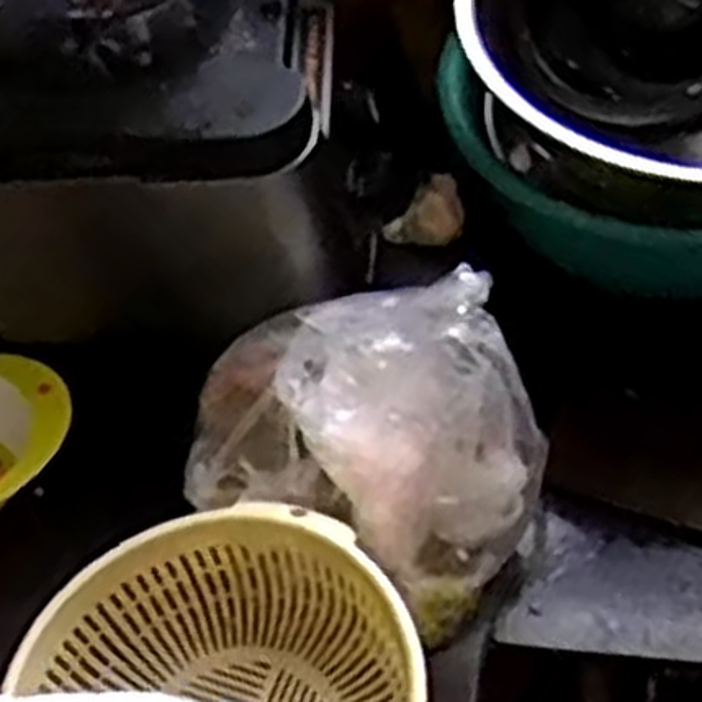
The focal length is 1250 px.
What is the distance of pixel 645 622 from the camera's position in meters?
0.704

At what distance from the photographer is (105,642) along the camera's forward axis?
678 mm

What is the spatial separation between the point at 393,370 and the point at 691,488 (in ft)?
0.668

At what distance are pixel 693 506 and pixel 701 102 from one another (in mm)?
240

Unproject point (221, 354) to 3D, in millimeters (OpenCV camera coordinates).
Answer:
(-78, 2, 775)

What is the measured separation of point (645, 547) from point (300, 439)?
215 mm

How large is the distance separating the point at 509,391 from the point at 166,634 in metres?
0.240

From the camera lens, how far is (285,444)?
69.5 centimetres

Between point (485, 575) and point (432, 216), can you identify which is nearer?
point (485, 575)

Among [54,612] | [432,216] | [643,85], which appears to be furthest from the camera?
[432,216]

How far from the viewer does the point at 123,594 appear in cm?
68.4

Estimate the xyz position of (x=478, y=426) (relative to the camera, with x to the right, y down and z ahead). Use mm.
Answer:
(71, 41, 689)

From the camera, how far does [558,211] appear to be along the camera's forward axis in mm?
761

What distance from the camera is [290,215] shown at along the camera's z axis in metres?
0.714

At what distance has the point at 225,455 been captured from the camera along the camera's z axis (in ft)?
2.350

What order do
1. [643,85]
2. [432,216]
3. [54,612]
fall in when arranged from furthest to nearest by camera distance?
[432,216] > [643,85] > [54,612]

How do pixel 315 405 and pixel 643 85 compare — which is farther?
pixel 643 85

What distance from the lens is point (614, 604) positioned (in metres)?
0.713

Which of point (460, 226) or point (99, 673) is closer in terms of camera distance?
point (99, 673)

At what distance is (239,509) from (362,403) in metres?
0.086

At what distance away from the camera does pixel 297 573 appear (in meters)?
0.706

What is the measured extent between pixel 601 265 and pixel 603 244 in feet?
0.085

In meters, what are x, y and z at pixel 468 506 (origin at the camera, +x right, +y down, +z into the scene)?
(0.065, 0.085, 0.684)
